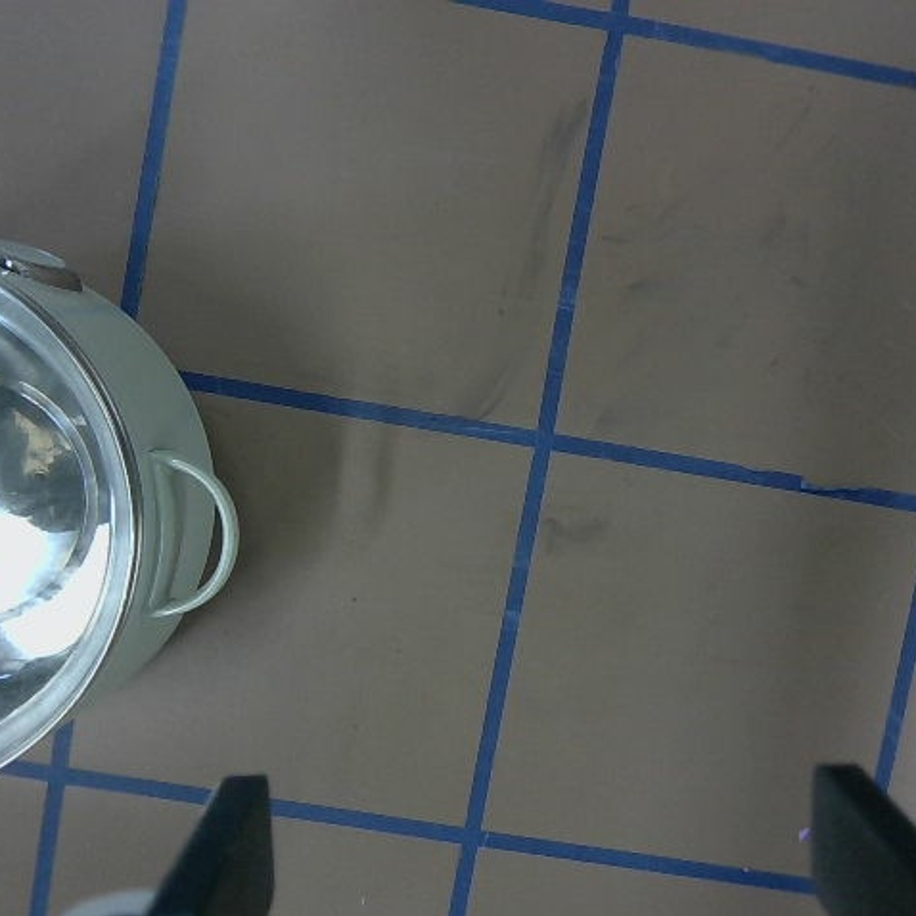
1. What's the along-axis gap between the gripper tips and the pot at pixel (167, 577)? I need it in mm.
Approximately 237 millimetres
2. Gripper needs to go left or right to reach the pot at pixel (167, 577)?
Left
